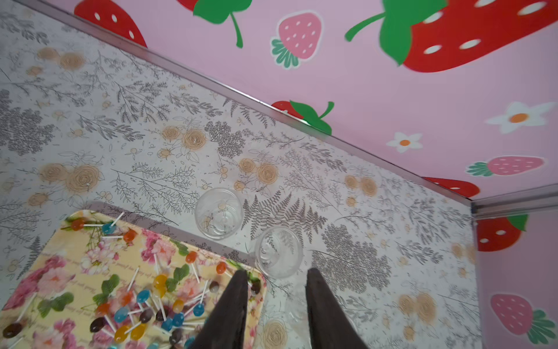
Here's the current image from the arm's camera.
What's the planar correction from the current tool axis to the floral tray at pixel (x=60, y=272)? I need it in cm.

left: 28.9 cm, then down: 14.0 cm

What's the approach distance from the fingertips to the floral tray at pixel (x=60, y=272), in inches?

about 4.4 in

